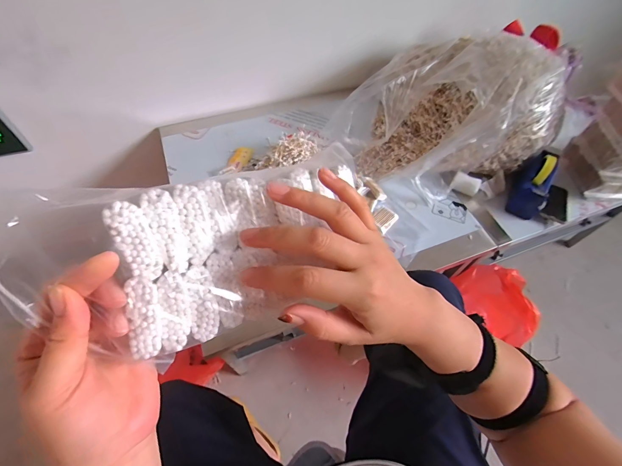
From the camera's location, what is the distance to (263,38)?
1.074 metres

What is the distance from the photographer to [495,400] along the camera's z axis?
29.1 centimetres

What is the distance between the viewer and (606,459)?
24.3 centimetres

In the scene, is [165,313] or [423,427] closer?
[165,313]

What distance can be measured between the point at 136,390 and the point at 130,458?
0.133ft

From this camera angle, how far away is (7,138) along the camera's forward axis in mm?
893

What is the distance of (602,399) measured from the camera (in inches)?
59.00

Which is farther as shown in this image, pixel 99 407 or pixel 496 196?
pixel 496 196

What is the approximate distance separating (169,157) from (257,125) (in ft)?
1.002

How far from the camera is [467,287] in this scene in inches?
43.80

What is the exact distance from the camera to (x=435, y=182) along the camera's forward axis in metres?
0.926

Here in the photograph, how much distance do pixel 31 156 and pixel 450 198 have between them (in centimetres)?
128.9

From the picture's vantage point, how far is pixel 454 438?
0.434m

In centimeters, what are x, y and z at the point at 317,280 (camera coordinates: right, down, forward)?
(0.4, 3.0, 19.6)

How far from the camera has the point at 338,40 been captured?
1079 mm

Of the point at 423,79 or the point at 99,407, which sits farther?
the point at 423,79

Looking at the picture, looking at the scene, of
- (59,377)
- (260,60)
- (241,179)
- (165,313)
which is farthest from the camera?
(260,60)

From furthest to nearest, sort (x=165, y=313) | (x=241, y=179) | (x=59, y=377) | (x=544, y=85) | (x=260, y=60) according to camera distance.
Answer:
(x=260, y=60)
(x=544, y=85)
(x=241, y=179)
(x=165, y=313)
(x=59, y=377)

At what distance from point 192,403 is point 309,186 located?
53.8 centimetres

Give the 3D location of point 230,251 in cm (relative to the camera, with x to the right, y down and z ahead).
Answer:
(-6.0, 1.3, 22.6)

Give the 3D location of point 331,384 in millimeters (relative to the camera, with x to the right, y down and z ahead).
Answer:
(67, 506, 1019)

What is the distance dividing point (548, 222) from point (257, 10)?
114.6cm

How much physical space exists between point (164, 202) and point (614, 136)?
132.5cm
